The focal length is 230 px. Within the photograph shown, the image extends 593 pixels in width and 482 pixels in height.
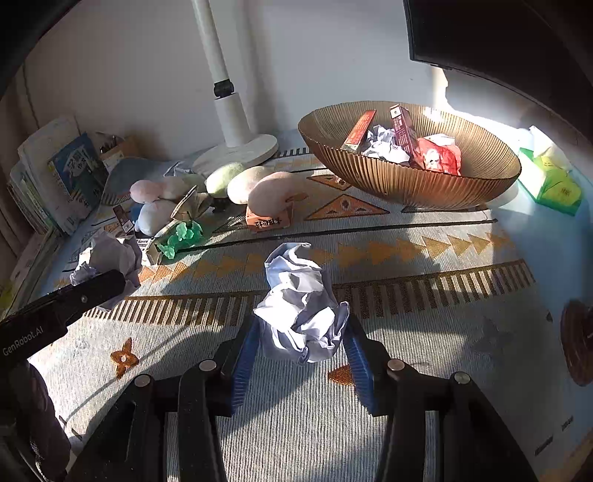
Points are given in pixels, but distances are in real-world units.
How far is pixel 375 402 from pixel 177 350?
0.15 m

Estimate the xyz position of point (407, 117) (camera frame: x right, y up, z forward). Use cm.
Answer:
(15.0, 20.1, 24.4)

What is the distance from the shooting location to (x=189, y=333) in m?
0.16

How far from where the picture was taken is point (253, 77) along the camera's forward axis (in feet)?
1.06

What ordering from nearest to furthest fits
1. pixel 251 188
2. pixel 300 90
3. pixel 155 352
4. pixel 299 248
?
pixel 299 248, pixel 155 352, pixel 251 188, pixel 300 90

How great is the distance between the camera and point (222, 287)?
183 millimetres

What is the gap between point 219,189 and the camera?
218 millimetres

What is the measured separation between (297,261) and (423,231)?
14.3 centimetres

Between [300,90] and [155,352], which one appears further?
[300,90]

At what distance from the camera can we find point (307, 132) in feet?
0.77

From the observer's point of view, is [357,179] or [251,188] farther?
[251,188]

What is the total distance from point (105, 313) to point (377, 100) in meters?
0.55

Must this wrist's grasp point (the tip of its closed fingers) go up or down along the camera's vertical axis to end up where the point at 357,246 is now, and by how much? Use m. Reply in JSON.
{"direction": "up", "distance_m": 0.050}

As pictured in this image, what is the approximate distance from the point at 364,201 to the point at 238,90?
13.78 inches

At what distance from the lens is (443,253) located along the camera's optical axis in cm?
16.9

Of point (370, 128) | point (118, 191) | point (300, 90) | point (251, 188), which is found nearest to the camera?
point (251, 188)

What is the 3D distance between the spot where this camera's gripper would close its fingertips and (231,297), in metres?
0.07

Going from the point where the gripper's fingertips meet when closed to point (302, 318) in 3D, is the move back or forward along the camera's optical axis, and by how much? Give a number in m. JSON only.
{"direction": "back", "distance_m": 0.038}

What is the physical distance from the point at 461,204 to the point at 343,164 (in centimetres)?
10.5

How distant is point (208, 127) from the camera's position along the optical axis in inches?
15.74

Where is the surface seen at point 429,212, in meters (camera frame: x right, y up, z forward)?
(0.135, 0.052, 0.206)

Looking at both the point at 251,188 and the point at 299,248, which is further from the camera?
the point at 251,188

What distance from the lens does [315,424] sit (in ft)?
0.35

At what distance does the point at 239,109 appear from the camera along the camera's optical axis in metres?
0.32

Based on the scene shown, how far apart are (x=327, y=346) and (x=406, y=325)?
0.253ft

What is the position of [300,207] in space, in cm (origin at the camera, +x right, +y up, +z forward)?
(0.1, 5.8, 23.7)

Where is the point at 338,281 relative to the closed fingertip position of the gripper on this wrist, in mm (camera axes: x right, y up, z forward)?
(29, 22, 41)
